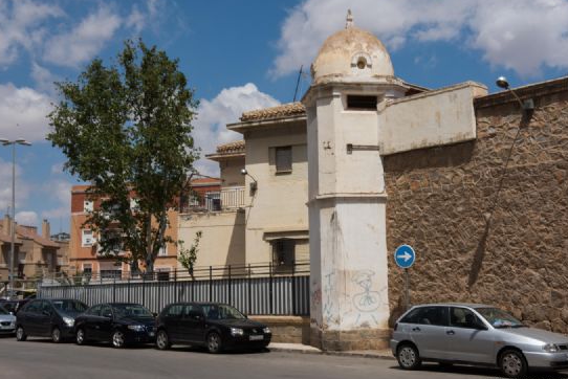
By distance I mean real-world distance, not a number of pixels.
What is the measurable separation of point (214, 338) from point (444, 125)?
871 cm

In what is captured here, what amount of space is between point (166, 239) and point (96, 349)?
9661mm

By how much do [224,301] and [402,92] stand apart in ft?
32.5

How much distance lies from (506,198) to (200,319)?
925cm

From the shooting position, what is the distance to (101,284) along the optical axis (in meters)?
31.3

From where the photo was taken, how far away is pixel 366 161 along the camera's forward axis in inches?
801

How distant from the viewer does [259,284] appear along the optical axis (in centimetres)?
2411

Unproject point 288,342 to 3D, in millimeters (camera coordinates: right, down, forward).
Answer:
(148, 4796, 22366)

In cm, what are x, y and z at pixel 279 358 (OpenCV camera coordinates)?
(-12, 445, 1883)

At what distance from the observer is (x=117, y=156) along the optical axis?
30674 millimetres

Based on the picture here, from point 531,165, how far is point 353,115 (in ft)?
17.9

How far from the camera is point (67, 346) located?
78.9 ft

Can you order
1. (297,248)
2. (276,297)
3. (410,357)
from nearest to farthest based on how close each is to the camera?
(410,357)
(276,297)
(297,248)

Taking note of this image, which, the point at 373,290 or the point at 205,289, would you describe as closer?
the point at 373,290

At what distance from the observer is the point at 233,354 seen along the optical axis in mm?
20119

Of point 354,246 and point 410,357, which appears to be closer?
point 410,357

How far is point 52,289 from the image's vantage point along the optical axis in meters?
33.9

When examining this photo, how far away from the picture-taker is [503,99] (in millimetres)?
17619

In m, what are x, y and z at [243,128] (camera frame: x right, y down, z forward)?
(-1.79, -2.73, 31.71)

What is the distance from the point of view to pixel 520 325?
14369mm

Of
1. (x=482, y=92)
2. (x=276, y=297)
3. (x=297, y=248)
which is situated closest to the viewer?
(x=482, y=92)

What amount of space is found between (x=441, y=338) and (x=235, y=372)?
4457mm
